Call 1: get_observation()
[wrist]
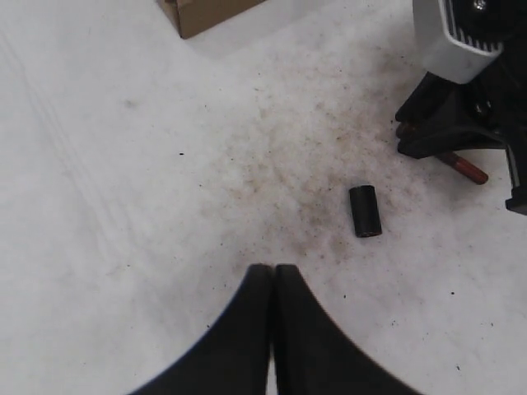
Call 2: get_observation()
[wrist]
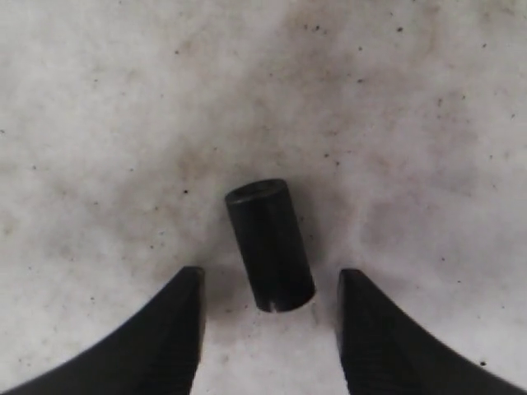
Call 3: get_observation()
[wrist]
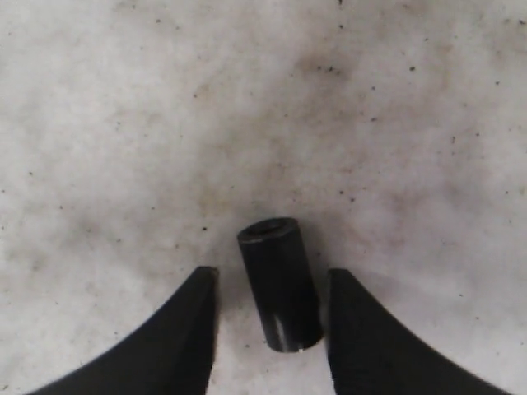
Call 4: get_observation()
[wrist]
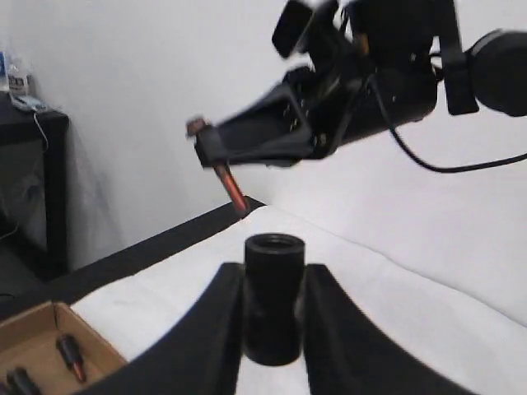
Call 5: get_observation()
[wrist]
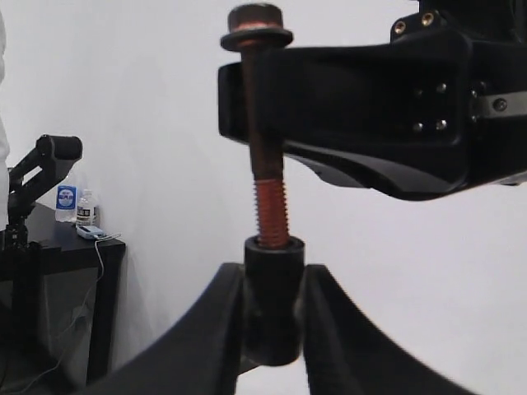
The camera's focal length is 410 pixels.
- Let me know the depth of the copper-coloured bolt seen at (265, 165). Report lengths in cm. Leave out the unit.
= 11.1
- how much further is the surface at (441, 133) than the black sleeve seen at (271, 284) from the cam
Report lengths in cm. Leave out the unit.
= 2.6
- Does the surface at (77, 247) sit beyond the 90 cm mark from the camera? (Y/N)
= Y
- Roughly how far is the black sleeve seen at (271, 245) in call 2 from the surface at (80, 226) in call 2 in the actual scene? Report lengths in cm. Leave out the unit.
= 5.9
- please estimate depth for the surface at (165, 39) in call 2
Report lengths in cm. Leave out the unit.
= 11.0
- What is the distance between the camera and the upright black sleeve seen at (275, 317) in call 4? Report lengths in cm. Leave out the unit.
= 10.5
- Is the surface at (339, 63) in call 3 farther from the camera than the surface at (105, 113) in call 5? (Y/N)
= N
